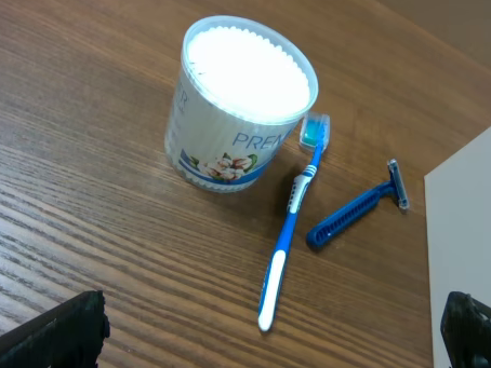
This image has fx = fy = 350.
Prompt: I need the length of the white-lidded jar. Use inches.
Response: around 4.3 inches

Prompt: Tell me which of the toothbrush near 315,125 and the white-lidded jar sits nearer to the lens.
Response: the white-lidded jar

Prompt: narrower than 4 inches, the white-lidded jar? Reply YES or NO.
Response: YES

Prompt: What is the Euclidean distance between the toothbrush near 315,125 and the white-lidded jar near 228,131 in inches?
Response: around 5.0 inches

